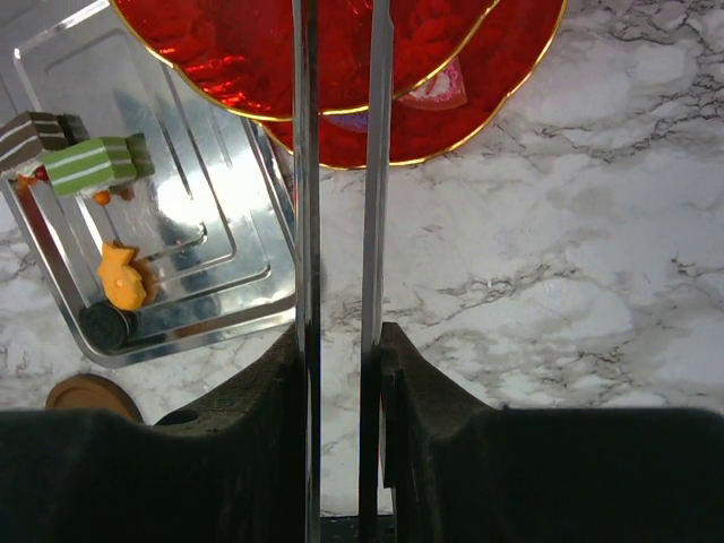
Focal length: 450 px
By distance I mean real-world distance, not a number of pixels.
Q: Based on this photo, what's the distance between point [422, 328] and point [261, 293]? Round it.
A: 5 inches.
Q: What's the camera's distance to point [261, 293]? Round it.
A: 15 inches.
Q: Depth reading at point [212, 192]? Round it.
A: 14 inches.
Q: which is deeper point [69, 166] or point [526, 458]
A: Point [69, 166].
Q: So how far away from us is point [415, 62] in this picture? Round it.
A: 7 inches.
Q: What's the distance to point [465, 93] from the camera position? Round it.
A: 11 inches.
